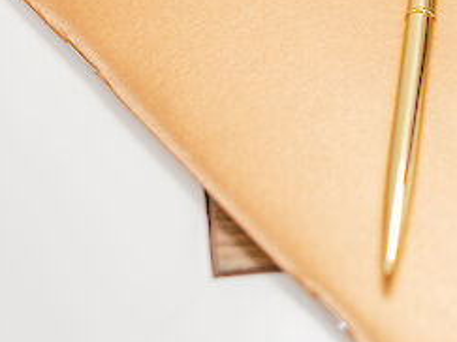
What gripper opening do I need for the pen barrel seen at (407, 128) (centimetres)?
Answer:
0.7 centimetres.
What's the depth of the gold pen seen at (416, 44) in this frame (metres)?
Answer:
0.417 metres.
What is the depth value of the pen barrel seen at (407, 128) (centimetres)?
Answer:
40.4 centimetres.
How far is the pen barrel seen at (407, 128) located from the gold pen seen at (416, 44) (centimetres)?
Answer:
2.5 centimetres.
